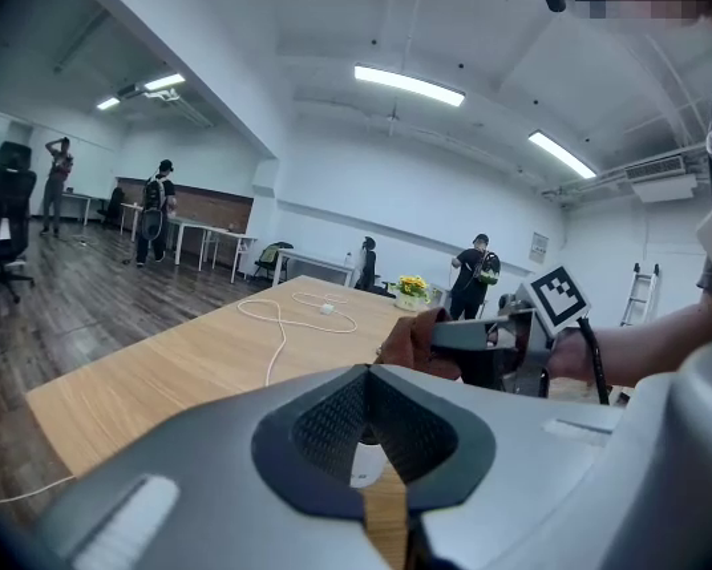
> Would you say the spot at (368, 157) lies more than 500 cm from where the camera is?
No
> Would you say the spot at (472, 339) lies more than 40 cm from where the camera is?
No
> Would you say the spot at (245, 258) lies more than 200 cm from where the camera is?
Yes
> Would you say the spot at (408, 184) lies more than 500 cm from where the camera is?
No
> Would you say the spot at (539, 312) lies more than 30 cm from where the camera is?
No
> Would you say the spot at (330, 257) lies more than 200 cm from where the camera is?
Yes
